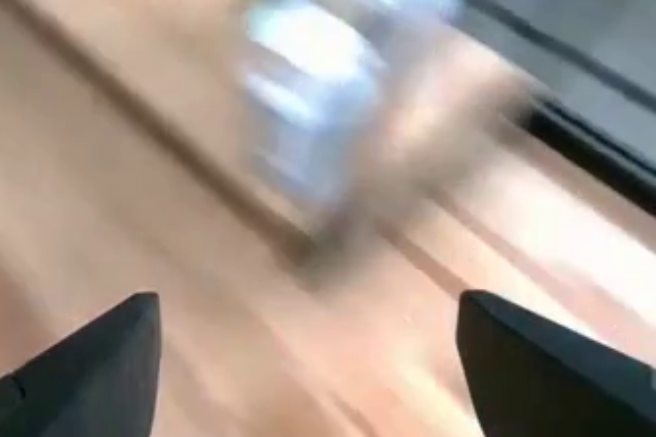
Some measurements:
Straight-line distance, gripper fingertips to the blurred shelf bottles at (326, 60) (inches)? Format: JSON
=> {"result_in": 7.4}
